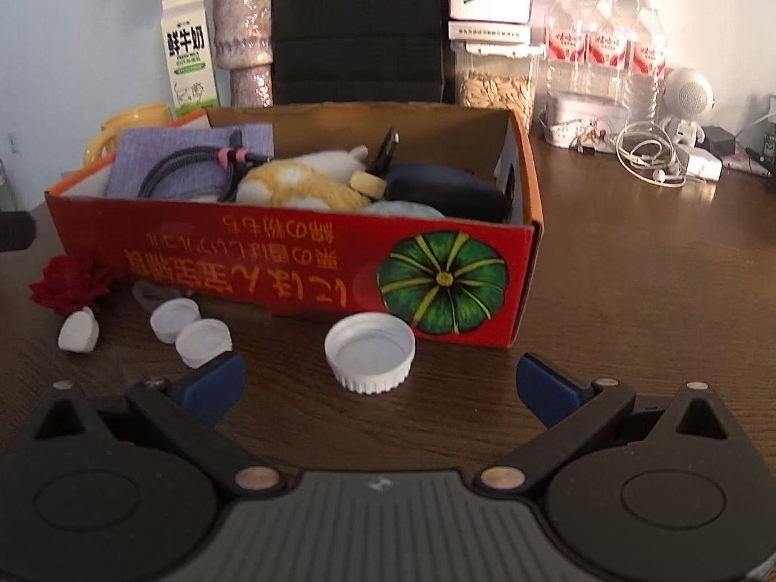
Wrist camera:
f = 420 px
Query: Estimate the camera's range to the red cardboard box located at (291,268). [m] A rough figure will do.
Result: 0.20 m
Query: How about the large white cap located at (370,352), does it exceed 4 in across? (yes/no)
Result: no
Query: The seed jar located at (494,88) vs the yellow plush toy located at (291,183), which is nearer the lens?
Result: the yellow plush toy
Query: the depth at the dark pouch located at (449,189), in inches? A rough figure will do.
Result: 9 in
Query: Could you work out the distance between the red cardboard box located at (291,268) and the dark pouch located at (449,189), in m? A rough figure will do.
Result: 0.09 m
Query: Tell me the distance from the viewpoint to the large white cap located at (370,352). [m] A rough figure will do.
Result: 0.18 m
